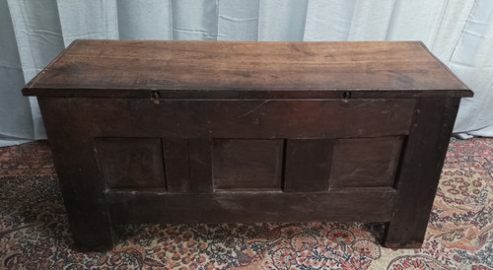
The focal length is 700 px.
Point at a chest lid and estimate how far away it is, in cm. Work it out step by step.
Position in the image: (244, 72)
Endpoints: (42, 72), (468, 92)
Span in the image = sqrt((468 - 42)**2 + (92 - 72)**2) = 426 px
Real span ~ 128.0 cm
Distance = focal length * real span / span in the image = 700 * 128.0 / 426 = 210.3 cm
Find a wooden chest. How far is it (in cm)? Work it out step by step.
Position in the image: (247, 135)
Endpoints: (46, 131), (449, 135)
Span in the image = sqrt((449 - 46)**2 + (135 - 131)**2) = 403 px
Real span ~ 121.7 cm
Distance = focal length * real span / span in the image = 700 * 121.7 / 403 = 211.4 cm
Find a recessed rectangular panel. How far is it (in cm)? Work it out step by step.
Position in the image: (365, 162)
Endpoints: (330, 170), (399, 153)
Span in the image = sqrt((399 - 330)**2 + (170 - 153)**2) = 71 px
Real span ~ 21.9 cm
Distance = focal length * real span / span in the image = 700 * 21.9 / 71 = 215.9 cm
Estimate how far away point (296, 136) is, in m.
2.06
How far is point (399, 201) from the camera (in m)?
2.21
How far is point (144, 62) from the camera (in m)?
2.15
